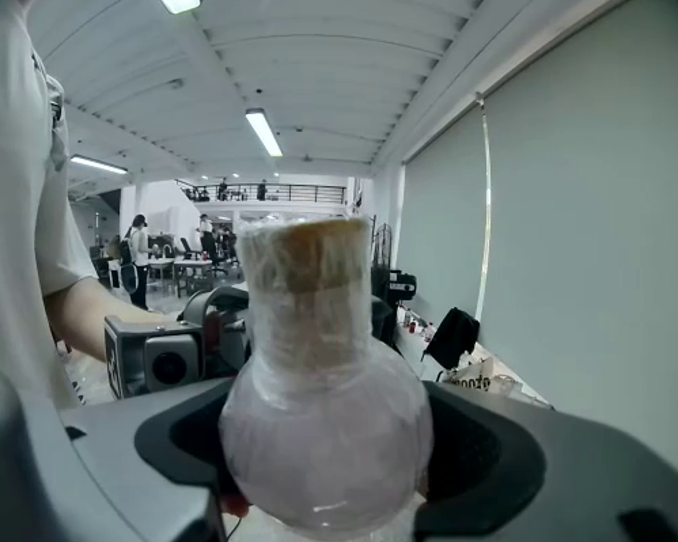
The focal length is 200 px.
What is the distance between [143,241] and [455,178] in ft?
21.25

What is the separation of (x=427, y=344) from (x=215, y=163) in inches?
209.95

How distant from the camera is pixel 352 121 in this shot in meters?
2.63

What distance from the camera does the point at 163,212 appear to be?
15.658 feet

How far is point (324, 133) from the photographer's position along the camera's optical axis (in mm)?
3037

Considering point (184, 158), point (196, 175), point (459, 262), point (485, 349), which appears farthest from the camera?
point (196, 175)

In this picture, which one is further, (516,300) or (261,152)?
(261,152)

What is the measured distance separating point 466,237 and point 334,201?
15.477 ft

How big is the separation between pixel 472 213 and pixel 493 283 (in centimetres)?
63.6

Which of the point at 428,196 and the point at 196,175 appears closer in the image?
the point at 428,196

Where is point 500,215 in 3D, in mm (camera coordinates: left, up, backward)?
(-1173, 420, -1279)

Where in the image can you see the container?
[325,424]

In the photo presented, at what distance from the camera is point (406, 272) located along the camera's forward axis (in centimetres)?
291.5

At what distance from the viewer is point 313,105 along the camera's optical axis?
2.27 meters

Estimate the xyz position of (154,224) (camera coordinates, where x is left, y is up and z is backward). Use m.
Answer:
(5.065, 1.356, -4.534)

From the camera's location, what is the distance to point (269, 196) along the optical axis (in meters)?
5.61

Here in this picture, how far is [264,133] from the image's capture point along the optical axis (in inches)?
92.65

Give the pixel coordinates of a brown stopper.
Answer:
[303, 243]

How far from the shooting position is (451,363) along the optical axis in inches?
57.54
